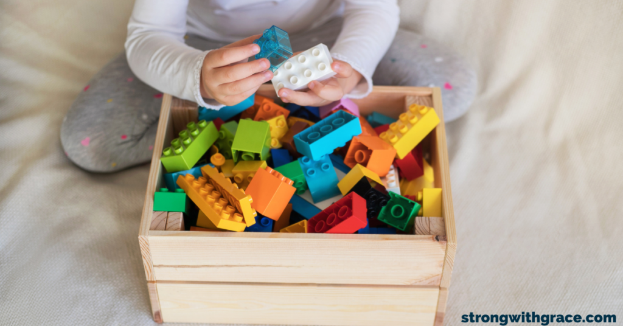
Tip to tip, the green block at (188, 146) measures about 6.3 cm.
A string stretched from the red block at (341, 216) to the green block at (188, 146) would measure 16.3 cm.
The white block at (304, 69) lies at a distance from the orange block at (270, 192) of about 11.5 cm.
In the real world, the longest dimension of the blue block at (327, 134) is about 6.5 cm.
